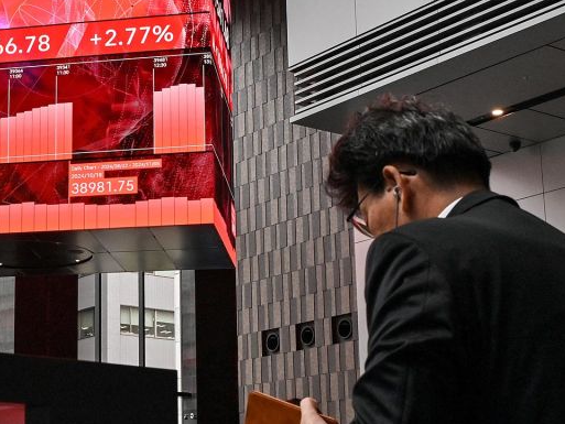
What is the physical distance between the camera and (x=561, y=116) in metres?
9.19

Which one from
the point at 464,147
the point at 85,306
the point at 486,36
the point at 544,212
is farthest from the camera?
the point at 85,306

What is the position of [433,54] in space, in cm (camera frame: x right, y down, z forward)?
(106, -111, 830)

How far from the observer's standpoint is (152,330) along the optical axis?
50.8ft

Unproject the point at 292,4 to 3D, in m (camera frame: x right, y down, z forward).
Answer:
(0.07, -1.72, 9.63)

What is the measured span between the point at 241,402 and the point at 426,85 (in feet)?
25.4

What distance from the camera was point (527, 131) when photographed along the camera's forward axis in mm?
9516

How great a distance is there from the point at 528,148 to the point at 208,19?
322 cm

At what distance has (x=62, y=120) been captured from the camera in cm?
801

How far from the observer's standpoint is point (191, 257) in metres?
8.74

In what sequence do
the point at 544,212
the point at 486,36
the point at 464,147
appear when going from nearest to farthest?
the point at 464,147 → the point at 486,36 → the point at 544,212

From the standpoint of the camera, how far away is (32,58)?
8.15 metres

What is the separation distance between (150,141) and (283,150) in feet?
24.5

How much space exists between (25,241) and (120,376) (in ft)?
23.8

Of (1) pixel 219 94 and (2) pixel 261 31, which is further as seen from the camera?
(2) pixel 261 31

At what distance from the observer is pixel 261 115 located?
15.8 metres

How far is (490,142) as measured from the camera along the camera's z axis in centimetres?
971

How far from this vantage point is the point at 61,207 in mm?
7880

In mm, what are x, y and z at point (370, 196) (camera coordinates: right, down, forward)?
(114, -19, 1505)

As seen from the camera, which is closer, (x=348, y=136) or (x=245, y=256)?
(x=348, y=136)

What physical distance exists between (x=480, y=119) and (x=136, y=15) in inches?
114

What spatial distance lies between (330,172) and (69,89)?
22.3 feet
